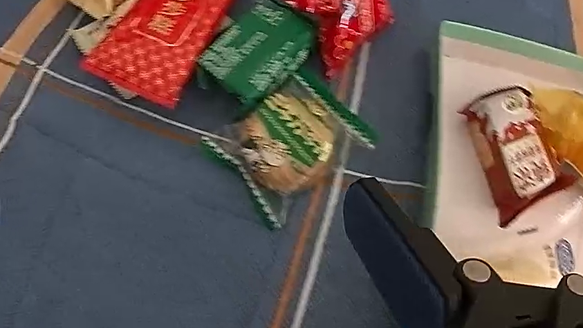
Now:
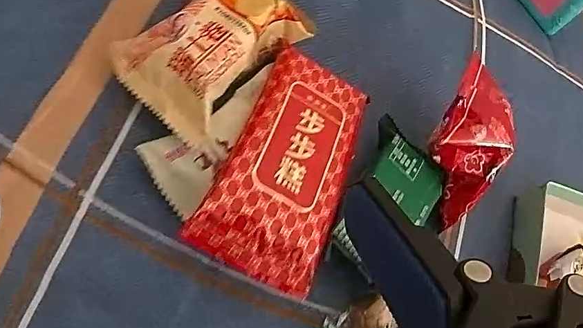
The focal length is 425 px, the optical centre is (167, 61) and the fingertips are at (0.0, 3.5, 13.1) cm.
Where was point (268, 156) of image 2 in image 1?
[145, 15]
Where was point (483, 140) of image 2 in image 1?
out of view
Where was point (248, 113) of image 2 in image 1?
out of view
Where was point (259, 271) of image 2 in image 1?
[138, 86]
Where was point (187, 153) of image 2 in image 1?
[100, 28]
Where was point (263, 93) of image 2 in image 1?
out of view
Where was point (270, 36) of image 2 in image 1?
out of view
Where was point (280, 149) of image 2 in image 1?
[154, 11]
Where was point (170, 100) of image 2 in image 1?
out of view
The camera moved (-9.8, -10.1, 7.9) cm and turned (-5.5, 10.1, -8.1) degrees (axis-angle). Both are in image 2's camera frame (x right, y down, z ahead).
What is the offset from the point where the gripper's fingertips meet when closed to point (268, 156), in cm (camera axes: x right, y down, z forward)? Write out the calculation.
In image 1: (145, 15)
Lens distortion: small
Corrected for the turn = (145, 15) rotated by (5.5, -10.1, 8.1) degrees = (78, -37)
Disparity in y = -37 - 156 = -193 px
Pixels from centre = -37 - 61 = -98 px
Depth = (focal length * move down - pixels from centre * move ahead) / disparity = (425 * (-10.1) - (-98) * 7.9) / (-193) = (-4292.5 - (-774.2)) / (-193) = -3518.3 / (-193) = 18.2 cm
Right of the camera: about 4.5 cm
Down from the camera: about 4.2 cm
Offset = (right, down, depth) - fingertips = (4.5, 4.2, 18.2) - (0.0, 3.5, 13.1) = (4.5, 0.7, 5.1) cm
Between the fingers? no
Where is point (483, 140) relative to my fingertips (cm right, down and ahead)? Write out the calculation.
In image 1: out of view, so can't triangulate
Depth by eye: about 16.3 cm
Right of the camera: about 15.4 cm
Down from the camera: about 3.9 cm
Offset = (right, down, depth) - fingertips = (15.4, 3.9, 16.3) - (0.0, 3.5, 13.1) = (15.4, 0.4, 3.2) cm
Between the fingers? no
